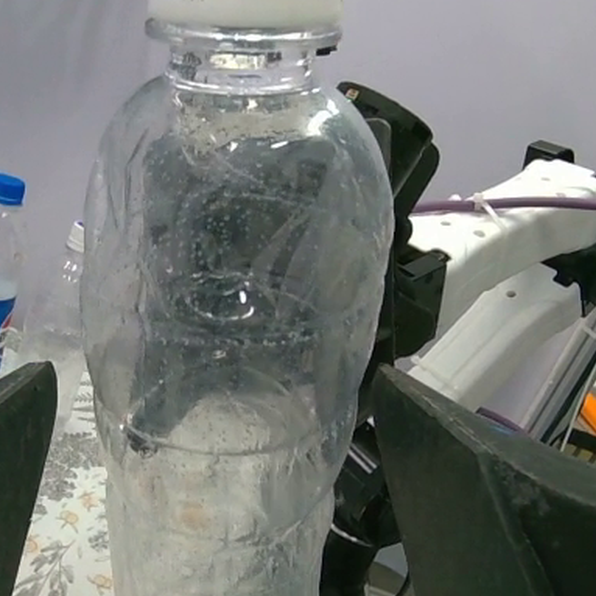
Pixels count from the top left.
Panning which way, right or left, would carry the blue cap at (5,190) out of view before it ever reaches the centre?
1: right
2: left
-> 1
If the hand sits mid-frame, which side of it, right or left, has less room to spare because of the blue cap at (5,190)?
1: left
2: right
-> 1
